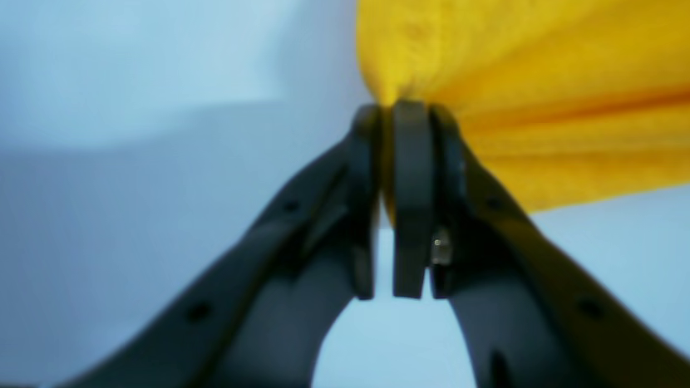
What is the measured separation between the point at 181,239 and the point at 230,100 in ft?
0.207

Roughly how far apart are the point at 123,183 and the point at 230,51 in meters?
0.074

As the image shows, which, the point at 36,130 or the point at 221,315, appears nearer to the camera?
the point at 221,315

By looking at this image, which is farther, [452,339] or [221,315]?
[452,339]

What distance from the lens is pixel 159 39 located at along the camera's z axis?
0.153 meters

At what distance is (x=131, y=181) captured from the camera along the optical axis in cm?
18.2

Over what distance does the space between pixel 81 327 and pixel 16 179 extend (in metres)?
0.073

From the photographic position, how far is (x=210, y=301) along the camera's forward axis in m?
0.067

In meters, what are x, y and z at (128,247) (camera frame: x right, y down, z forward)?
(-0.087, 0.021, 0.197)

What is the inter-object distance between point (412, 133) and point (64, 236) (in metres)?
0.177

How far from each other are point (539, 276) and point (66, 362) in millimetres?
249

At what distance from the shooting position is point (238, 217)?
170mm

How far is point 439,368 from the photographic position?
0.171 metres

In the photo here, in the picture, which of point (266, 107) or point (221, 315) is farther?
point (266, 107)

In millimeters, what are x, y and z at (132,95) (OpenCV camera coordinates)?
(-74, -35, 166)

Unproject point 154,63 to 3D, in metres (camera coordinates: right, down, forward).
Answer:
(-0.064, -0.044, 0.158)

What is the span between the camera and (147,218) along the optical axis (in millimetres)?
187

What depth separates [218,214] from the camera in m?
0.173

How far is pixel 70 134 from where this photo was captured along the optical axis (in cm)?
18.4

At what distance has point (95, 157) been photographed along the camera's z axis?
0.184 m

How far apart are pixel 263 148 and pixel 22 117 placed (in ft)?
0.345
